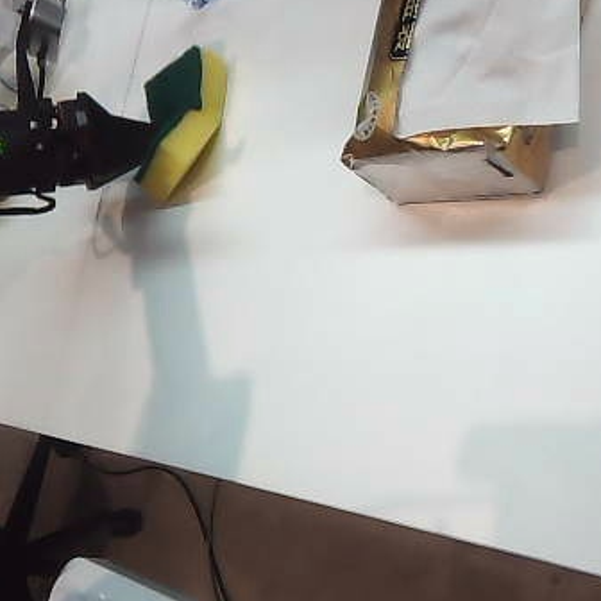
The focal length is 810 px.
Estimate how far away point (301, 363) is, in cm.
50.3
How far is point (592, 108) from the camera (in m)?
0.40
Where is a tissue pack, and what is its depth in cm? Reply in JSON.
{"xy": [471, 163], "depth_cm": 39.2}
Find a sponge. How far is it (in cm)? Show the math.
Position in the image: (188, 92)
Opposite edges: (176, 186), (190, 49)
Apparent span = √((190 − 176)² + (186 − 49)²) = 138 px
Physical span ≈ 10.3 cm
Depth = focal length × physical span ÷ apparent span = 810 × 10.3 ÷ 138 = 60.5 cm
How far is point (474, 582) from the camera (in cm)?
129.6
